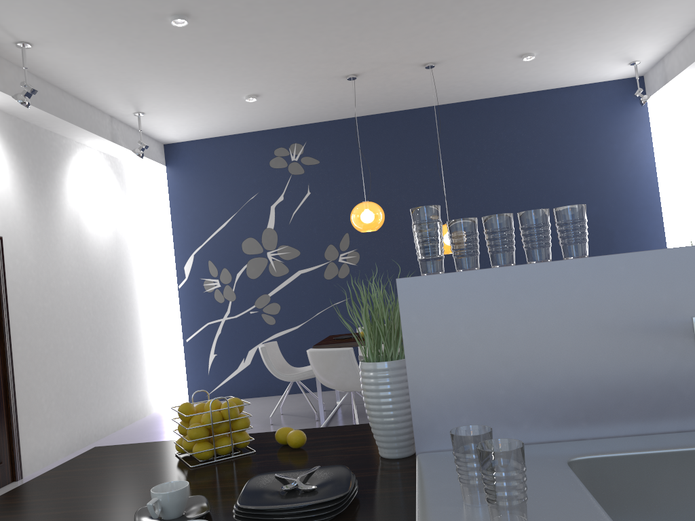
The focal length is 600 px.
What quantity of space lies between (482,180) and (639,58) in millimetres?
2199

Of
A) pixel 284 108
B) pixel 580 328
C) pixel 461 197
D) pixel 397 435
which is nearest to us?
pixel 580 328

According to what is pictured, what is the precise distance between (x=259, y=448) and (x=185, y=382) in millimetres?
6937

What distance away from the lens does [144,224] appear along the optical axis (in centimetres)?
798

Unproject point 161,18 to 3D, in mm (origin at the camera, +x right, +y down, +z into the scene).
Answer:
(-1422, -1853, 4610)

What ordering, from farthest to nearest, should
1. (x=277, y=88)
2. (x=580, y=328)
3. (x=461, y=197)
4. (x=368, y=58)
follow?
(x=461, y=197), (x=277, y=88), (x=368, y=58), (x=580, y=328)

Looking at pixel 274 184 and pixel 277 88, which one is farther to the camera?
pixel 274 184

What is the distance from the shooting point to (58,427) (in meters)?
5.64

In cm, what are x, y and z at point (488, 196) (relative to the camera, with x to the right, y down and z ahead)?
(178, -81, 762)

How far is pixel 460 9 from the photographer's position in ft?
16.5

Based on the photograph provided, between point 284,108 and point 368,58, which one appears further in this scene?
point 284,108

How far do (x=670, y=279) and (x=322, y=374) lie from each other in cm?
405

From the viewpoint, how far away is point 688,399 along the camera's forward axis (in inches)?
50.4

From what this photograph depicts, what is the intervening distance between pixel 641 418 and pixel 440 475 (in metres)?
0.47

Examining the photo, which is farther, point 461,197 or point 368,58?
point 461,197

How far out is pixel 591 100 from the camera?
7.51m

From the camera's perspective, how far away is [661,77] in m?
6.96

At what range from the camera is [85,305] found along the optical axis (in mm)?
6348

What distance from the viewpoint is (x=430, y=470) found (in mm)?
1205

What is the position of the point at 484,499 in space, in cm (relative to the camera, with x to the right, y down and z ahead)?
(22, 39, 99)

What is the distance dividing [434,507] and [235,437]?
862 millimetres

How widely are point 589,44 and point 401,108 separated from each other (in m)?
2.38

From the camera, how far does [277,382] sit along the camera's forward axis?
309 inches
